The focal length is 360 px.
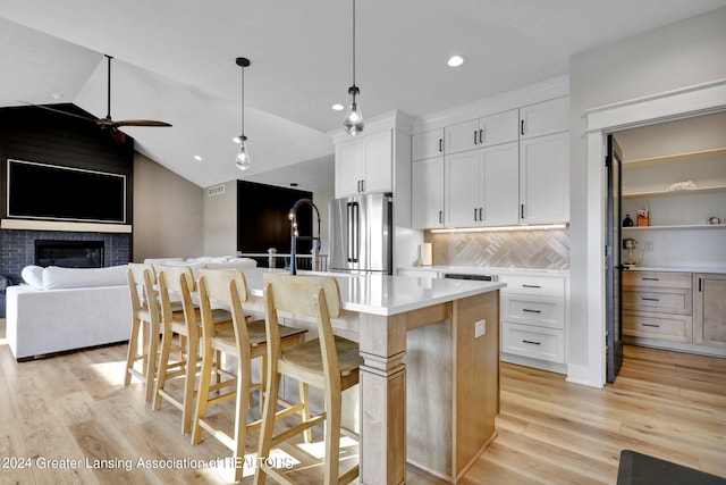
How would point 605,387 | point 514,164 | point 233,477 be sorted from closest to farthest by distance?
point 233,477 → point 605,387 → point 514,164

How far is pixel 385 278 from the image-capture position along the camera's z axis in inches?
99.3

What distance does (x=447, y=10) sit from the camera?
2.45 metres

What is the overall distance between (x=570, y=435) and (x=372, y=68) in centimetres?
312

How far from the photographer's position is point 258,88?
3672 mm

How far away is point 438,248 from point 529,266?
1109 millimetres

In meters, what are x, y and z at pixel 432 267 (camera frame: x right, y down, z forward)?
(0.80, 0.28, 4.07)

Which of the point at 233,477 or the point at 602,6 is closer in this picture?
the point at 233,477

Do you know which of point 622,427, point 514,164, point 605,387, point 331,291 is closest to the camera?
point 331,291

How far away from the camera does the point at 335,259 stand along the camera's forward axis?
15.4ft

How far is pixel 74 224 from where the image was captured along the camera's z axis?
7387 mm

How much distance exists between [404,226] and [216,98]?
3.73 m

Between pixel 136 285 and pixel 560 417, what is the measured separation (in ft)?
11.2

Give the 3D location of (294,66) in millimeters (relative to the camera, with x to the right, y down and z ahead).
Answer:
(-620, -1588, 3227)

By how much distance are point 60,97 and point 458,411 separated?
8457 mm

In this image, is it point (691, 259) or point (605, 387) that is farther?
point (691, 259)

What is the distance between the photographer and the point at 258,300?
206 cm

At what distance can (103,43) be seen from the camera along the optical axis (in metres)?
3.03

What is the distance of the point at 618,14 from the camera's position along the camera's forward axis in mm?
2432

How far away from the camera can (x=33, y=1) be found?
8.36ft

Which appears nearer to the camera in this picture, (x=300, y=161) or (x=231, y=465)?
(x=231, y=465)

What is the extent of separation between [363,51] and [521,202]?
6.74 ft

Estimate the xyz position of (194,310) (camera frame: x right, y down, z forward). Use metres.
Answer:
(-1.15, 0.46, 2.43)
